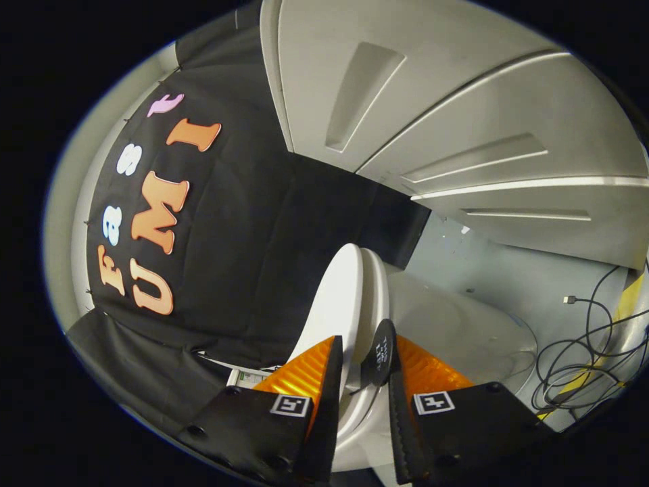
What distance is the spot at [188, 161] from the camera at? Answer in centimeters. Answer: Looks like 71.9 centimeters.
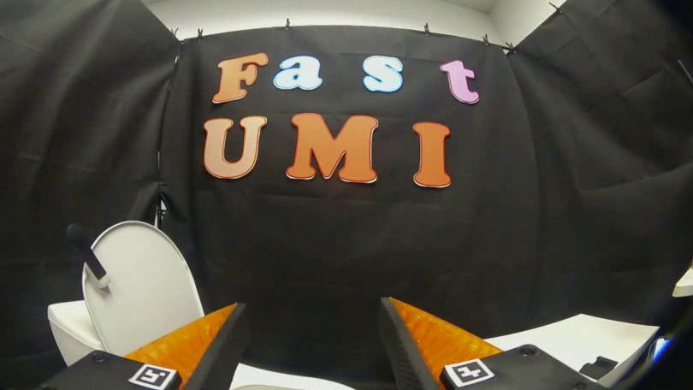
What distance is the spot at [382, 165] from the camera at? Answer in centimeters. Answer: Looks like 122.9 centimeters.
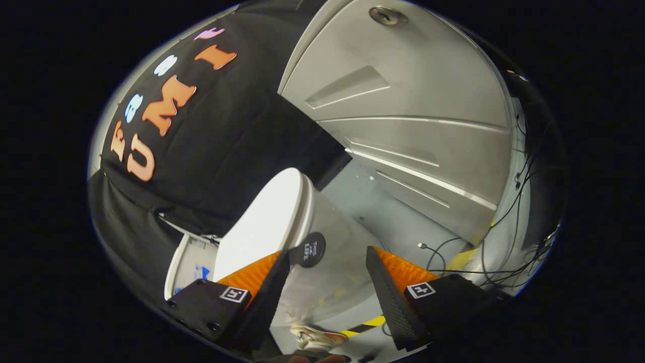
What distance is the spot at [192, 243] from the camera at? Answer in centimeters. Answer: Looks like 44.8 centimeters.
